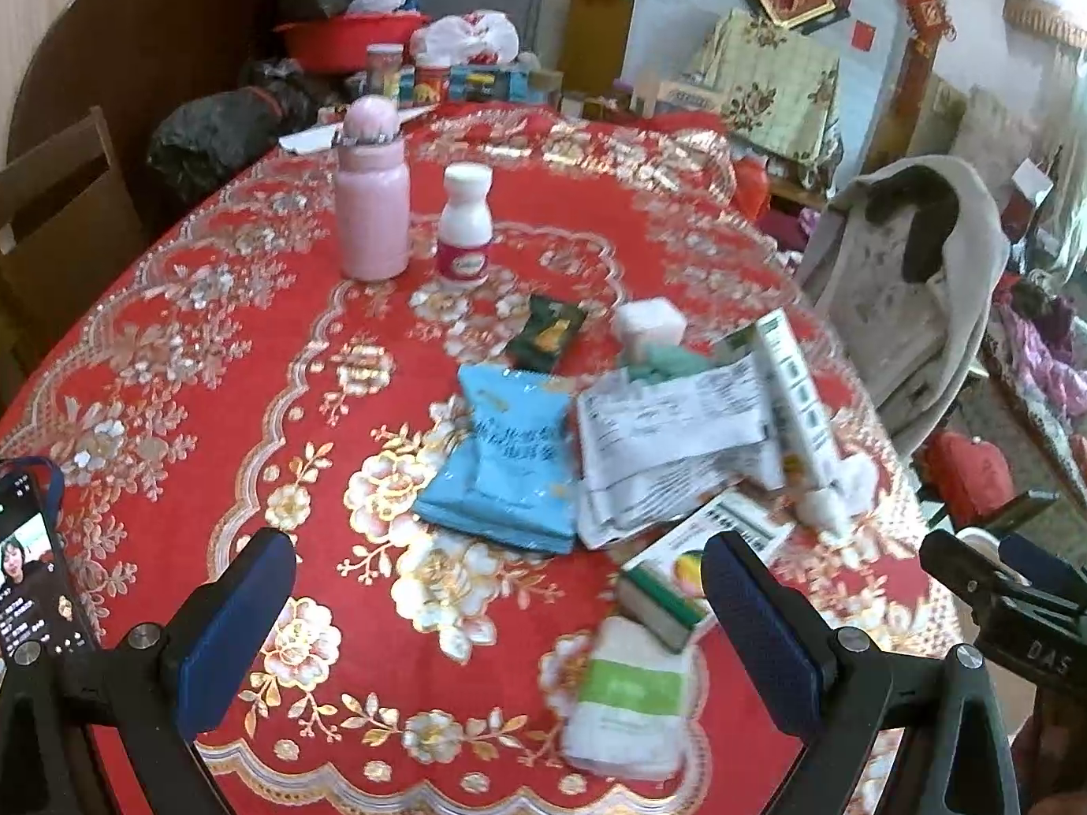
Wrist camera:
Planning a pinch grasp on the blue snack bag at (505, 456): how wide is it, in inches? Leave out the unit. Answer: 2.2
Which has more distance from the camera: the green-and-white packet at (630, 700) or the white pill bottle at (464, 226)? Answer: white pill bottle
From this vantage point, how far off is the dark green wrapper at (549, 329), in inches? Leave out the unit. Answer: 14.9
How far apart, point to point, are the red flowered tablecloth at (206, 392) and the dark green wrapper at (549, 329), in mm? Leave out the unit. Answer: 272
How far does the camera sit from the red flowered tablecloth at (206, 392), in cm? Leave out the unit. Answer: 32.0
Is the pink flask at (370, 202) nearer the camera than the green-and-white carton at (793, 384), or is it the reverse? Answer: green-and-white carton
